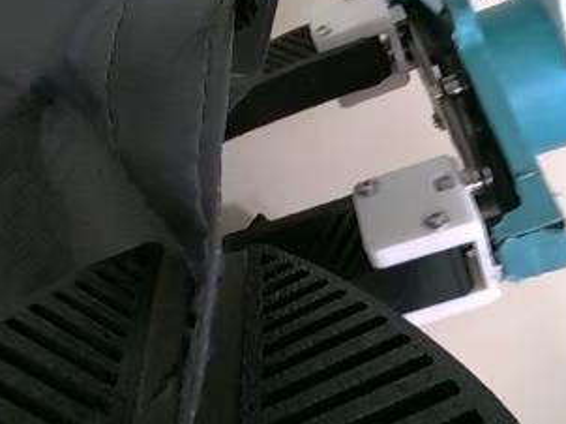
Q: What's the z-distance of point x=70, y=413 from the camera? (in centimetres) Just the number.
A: 8.5
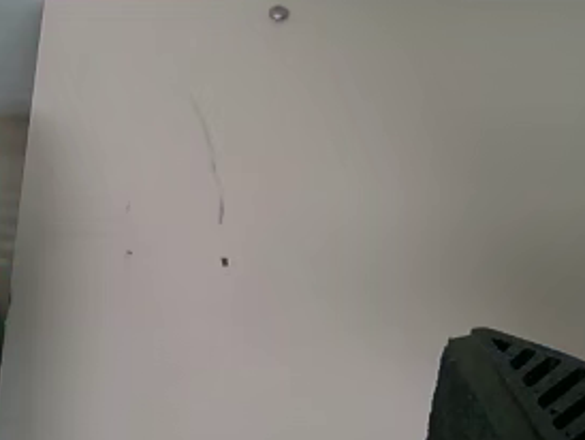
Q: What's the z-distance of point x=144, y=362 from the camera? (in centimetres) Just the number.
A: 46.1
